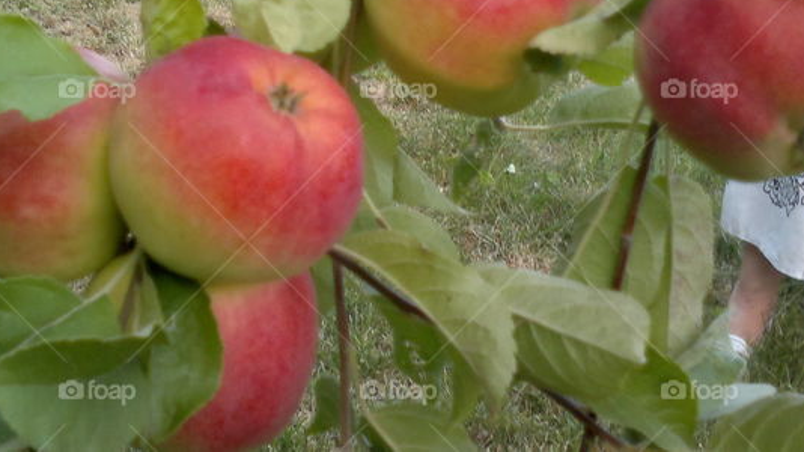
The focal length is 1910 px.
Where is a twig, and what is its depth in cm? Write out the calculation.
Position in the image: (636, 202)
Edge pixels: (616, 290), (655, 119)
Size in the image = sqrt((655 - 616)**2 + (290 - 119)**2) = 175 px
Actual size ~ 5.4 cm
Depth = focal length * actual size / size in the image = 1910 * 5.4 / 175 = 58.9 cm
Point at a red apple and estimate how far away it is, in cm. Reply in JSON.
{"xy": [765, 58], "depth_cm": 53.4}
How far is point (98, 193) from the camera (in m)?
0.560
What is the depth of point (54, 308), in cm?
51.4
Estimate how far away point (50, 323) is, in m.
0.511
